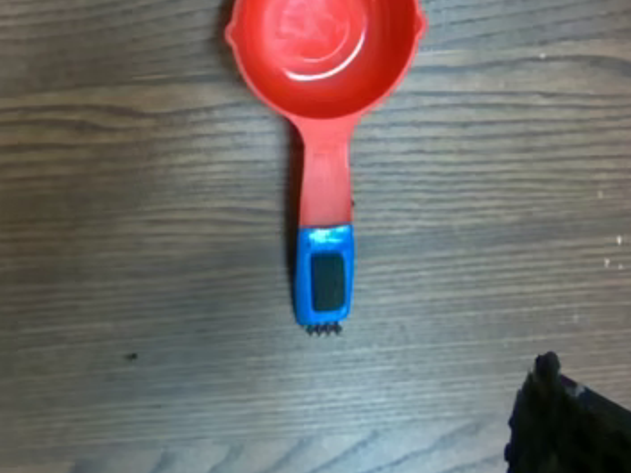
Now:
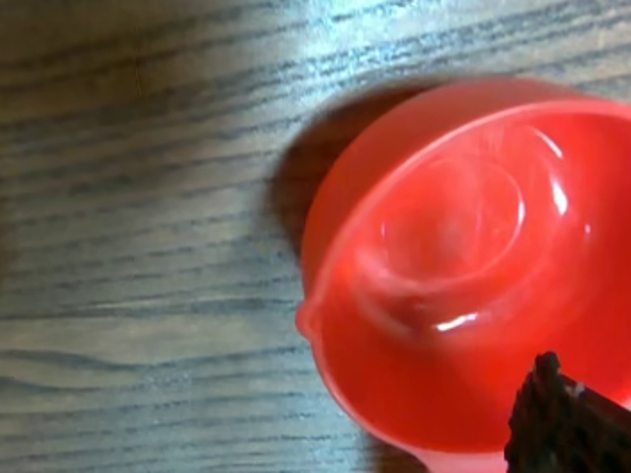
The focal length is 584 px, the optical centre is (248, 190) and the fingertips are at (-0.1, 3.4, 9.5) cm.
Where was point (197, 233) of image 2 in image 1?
[185, 36]
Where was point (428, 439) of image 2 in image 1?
[300, 113]
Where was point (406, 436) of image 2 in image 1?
[288, 109]
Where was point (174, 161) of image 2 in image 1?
out of view
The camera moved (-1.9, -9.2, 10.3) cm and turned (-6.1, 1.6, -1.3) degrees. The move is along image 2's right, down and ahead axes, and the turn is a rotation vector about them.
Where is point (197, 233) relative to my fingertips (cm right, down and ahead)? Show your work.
Same point in image 1: (185, 36)
Lens distortion: small
Corrected for the turn = (185, 36) rotated by (6.1, -1.6, 1.3) degrees = (170, -35)
Disparity in y = -35 - 233 = -268 px
Pixels from centre = -35 - 190 = -225 px
Depth = (focal length * move down - pixels from centre * move ahead) / disparity = (584 * (-9.2) - (-225) * 10.3) / (-268) = (-5372.8 - (-2317.5)) / (-268) = -3055.3 / (-268) = 11.4 cm
Right of the camera = (x - centre x) * depth / focal length = (197 - 248) * 11.4 / 584 = -1.0 cm
Down from the camera = (y - centre y) * depth / focal length = (233 - 190) * 11.4 / 584 = 0.8 cm
From the fingertips = (right, down, depth) - fingertips = (-1.0, 0.8, 11.4) - (-0.1, 3.4, 9.5) = (-0.9, -2.6, 1.9) cm
Between the fingers? no
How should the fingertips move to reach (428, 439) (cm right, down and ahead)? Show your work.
Same point in image 1: (300, 113)
Lens distortion: small
Corrected for the turn = (300, 113) rotated by (6.1, -1.6, 1.3) degrees = (287, 50)
Disparity in y = 50 - 439 = -389 px
Pixels from centre = 50 - 190 = -140 px
Depth = (focal length * move down - pixels from centre * move ahead) / disparity = (584 * (-9.2) - (-140) * 10.3) / (-389) = (-5372.8 - (-1442)) / (-389) = -3930.8 / (-389) = 10.1 cm
Right of the camera = (x - centre x) * depth / focal length = (428 - 248) * 10.1 / 584 = 3.1 cm
Down from the camera = (y - centre y) * depth / focal length = (439 - 190) * 10.1 / 584 = 4.3 cm
From the fingertips = (right, down, depth) - fingertips = (3.1, 4.3, 10.1) - (-0.1, 3.4, 9.5) = (3.2, 0.9, 0.6) cm
Between the fingers? maybe
